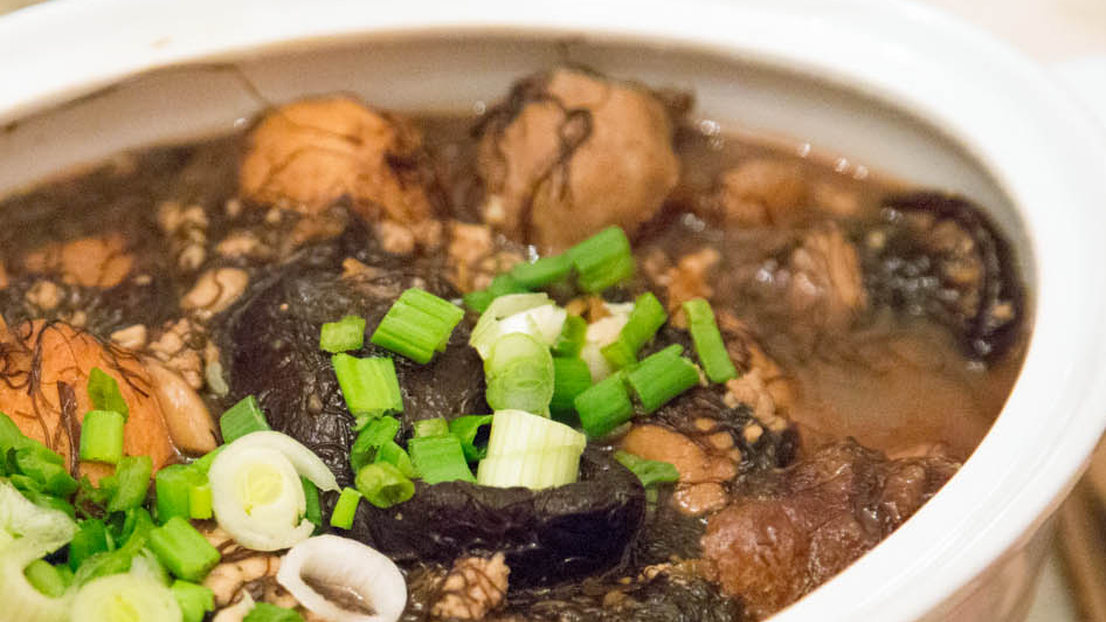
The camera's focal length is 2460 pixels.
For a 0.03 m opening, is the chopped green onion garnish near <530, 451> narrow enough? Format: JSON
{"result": true}
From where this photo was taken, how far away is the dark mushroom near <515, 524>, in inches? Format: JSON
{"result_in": 14}
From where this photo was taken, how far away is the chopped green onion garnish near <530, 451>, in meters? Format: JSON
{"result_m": 0.37}
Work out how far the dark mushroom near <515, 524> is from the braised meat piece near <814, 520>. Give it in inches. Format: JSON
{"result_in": 2}
